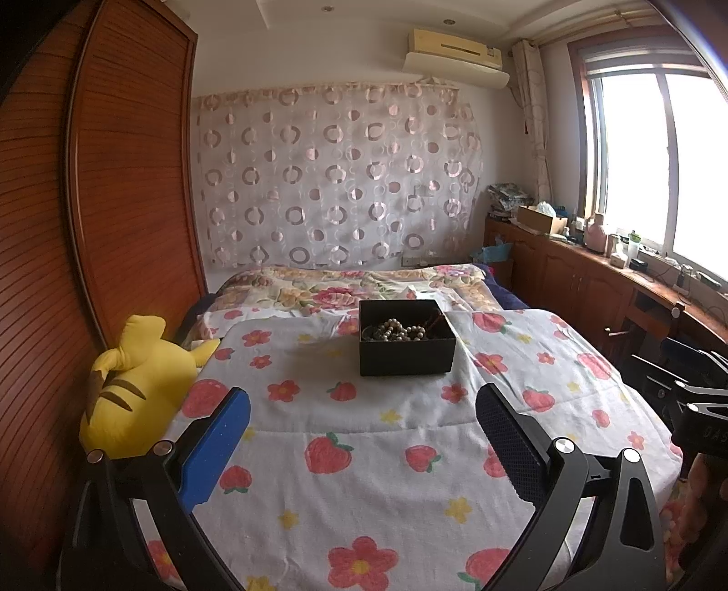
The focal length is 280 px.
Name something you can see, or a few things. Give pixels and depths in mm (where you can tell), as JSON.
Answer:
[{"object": "strawberry-print bedspread", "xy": [364, 436], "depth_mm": 286}, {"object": "open black box", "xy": [406, 338]}, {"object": "circle-patterned curtain", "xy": [336, 182], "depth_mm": 1975}, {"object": "yellow plush toy", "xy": [137, 381], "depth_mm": 461}]

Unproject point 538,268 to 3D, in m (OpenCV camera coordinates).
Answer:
(1.190, -0.275, 1.621)

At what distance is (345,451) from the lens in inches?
10.50

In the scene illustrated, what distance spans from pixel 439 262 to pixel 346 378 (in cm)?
212.1

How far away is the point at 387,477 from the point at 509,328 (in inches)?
14.86

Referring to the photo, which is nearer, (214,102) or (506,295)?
(506,295)

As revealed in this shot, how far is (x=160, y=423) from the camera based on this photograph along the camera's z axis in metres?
0.434

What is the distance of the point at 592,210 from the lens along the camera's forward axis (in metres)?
1.482

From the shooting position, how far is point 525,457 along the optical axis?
65mm

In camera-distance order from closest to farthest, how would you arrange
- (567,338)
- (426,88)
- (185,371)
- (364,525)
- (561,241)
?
(364,525), (567,338), (185,371), (561,241), (426,88)

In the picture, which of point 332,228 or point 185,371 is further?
point 332,228

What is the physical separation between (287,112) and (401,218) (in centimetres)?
125.4

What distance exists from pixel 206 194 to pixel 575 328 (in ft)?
9.035

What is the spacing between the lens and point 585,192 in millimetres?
1433

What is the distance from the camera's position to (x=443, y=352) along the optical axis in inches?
14.18

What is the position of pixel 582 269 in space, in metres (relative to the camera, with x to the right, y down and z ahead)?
(1.247, -0.226, 1.224)

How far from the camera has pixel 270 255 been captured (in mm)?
2153

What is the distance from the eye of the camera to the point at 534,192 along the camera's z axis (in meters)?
1.875
